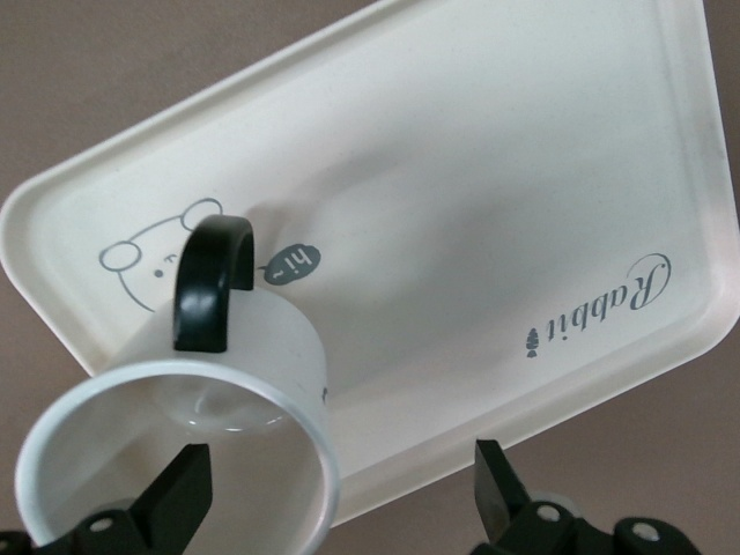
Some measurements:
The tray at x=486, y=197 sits 127 millimeters from the gripper's fingertips.
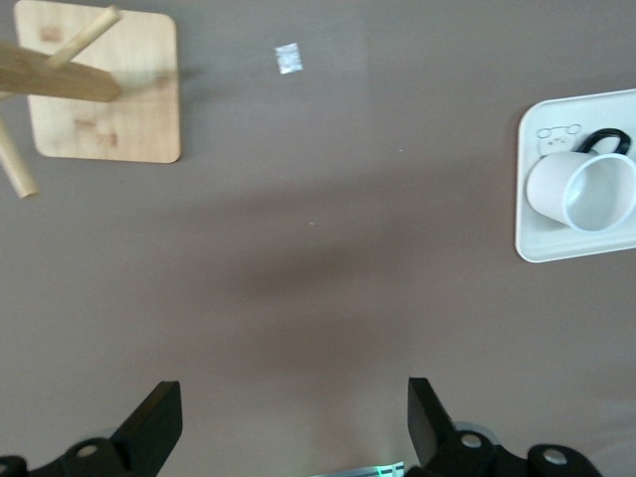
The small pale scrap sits 392 millimeters from the gripper's fingertips.
